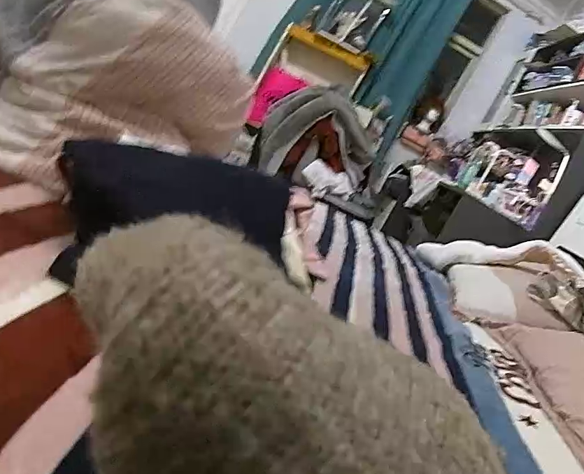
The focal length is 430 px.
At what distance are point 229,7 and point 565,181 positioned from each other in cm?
260.7

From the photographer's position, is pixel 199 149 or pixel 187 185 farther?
pixel 199 149

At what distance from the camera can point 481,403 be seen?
52.6 centimetres

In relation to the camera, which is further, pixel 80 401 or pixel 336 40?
pixel 336 40

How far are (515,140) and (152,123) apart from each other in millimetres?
2292

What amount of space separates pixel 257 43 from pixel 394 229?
169.3 cm

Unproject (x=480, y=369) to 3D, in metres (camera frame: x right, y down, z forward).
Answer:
(0.311, 0.219, 0.644)

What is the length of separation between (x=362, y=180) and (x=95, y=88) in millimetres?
1846

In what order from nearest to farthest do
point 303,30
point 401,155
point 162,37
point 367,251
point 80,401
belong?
point 80,401
point 162,37
point 367,251
point 303,30
point 401,155

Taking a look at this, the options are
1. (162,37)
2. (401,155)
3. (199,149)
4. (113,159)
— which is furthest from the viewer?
(401,155)

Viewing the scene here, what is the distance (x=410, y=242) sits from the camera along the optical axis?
7.881 feet

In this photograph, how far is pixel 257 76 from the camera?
9.350 ft

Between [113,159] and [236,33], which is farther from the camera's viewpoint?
[236,33]

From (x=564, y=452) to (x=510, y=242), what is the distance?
1.177 metres

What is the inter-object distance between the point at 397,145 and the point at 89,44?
8.895 feet

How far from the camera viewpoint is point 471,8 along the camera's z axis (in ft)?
9.187

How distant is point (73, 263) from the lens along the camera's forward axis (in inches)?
14.16

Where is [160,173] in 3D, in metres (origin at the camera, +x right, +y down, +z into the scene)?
(-0.142, -0.069, 0.442)

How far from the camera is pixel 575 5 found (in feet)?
6.594

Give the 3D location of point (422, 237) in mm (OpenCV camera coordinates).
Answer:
(695, -5, 2229)

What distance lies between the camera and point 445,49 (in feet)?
9.555

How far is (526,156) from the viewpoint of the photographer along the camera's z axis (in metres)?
2.065

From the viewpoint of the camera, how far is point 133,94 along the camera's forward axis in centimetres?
61.1
